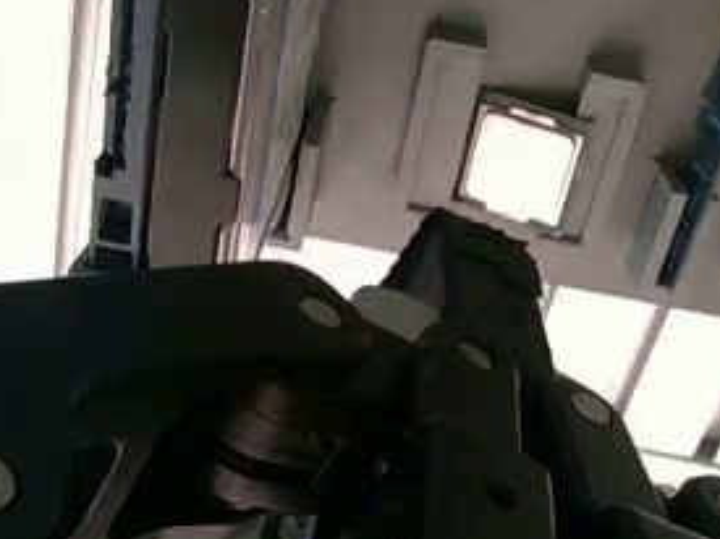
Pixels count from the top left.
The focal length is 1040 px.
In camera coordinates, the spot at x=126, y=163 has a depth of 17 centimetres.
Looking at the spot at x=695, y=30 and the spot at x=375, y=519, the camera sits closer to the spot at x=375, y=519.
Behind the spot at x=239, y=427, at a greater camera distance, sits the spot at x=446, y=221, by 5 centimetres.
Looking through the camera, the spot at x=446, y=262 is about 15 centimetres away.
